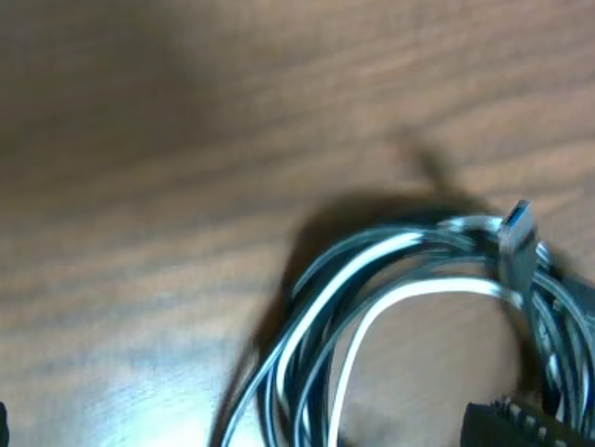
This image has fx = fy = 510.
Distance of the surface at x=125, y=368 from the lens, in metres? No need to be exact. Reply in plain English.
The distance from the camera to the surface at x=125, y=368 is 0.17 m.
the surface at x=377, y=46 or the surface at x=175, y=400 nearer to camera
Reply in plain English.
When the surface at x=377, y=46 and the surface at x=175, y=400 are compared by distance to the camera, the closer is the surface at x=175, y=400.
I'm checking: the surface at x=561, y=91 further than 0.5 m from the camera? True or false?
false
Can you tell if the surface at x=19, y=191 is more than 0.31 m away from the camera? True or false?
false
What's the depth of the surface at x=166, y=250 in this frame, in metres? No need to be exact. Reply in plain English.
The camera is separated from the surface at x=166, y=250 by 0.18 m.
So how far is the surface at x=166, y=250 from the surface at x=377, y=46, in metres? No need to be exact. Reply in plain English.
The distance of the surface at x=166, y=250 from the surface at x=377, y=46 is about 0.12 m.
